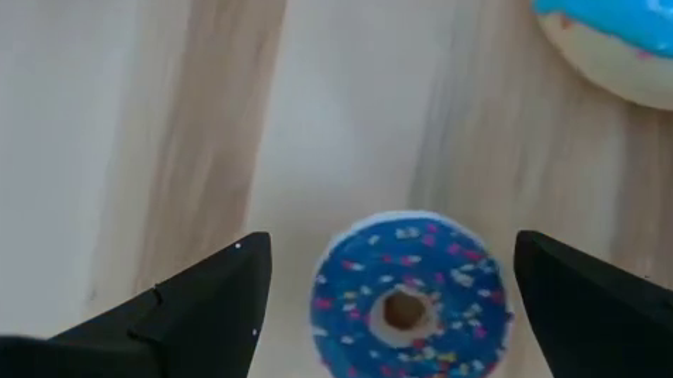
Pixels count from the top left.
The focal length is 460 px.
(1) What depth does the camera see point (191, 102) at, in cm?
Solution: 12.6
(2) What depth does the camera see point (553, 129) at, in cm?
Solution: 11.1
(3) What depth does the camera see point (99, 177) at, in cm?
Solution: 13.3
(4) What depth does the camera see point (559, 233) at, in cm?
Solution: 11.2
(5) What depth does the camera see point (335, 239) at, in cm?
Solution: 12.2
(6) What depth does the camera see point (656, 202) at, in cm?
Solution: 10.8
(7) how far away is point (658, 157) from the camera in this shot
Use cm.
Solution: 10.7
